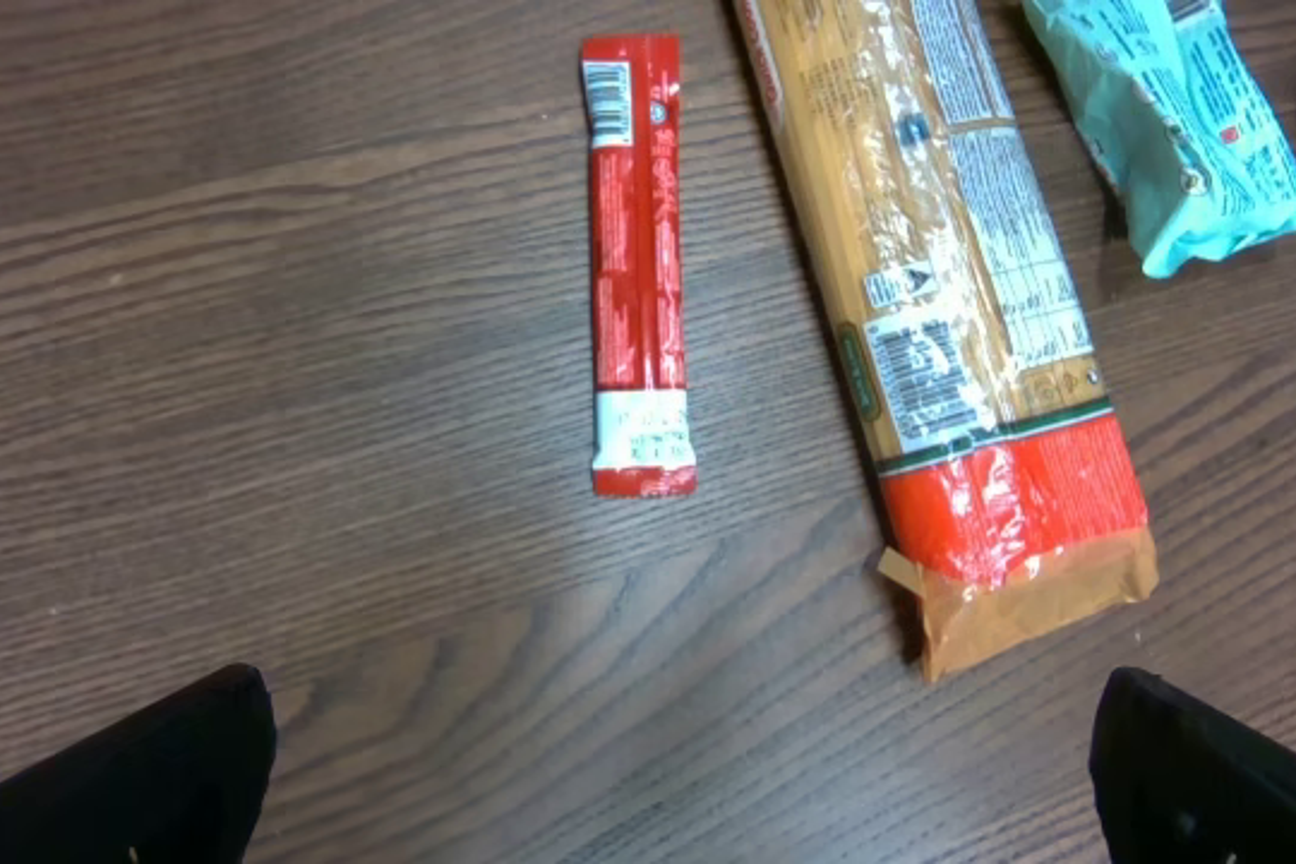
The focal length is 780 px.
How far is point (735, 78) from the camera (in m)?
0.280
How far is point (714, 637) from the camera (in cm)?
25.7
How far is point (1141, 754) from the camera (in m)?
0.079
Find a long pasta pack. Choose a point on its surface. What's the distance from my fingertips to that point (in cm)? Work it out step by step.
Where the fingertips would meet: at (664, 710), depth ≈ 9.5 cm
Long pasta pack: at (1014, 500), depth ≈ 24.5 cm
Ahead = object depth - fingertip depth = 24.5 - 9.5 = 15.0 cm
Right of the fingertips ≈ 10.9 cm
Down from the fingertips ≈ -1.3 cm
Distance = √(ahead² + right² + down²) = √(15.0² + 10.9² + (-1.3)²) = 18.6 cm
